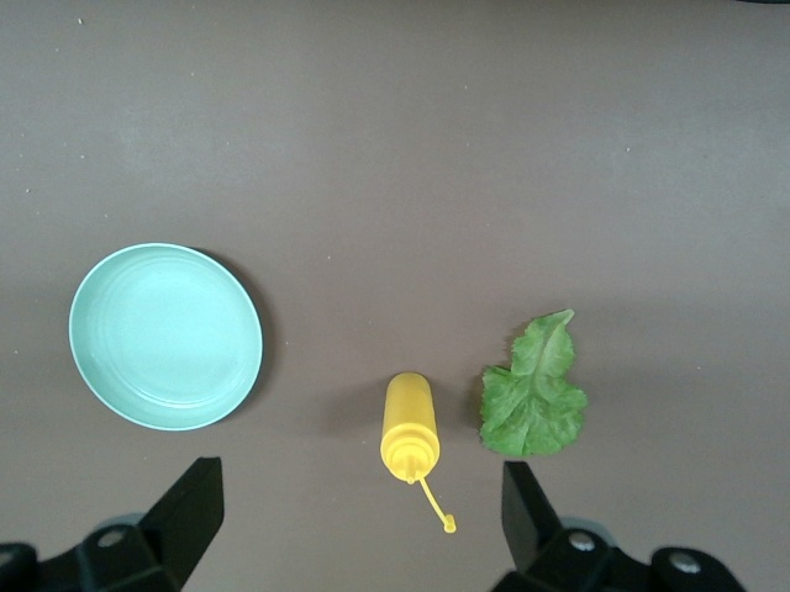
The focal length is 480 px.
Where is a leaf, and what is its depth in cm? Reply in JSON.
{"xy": [536, 392], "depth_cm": 50.0}
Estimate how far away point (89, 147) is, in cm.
47.6
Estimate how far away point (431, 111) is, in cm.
46.4
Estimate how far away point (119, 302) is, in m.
0.49
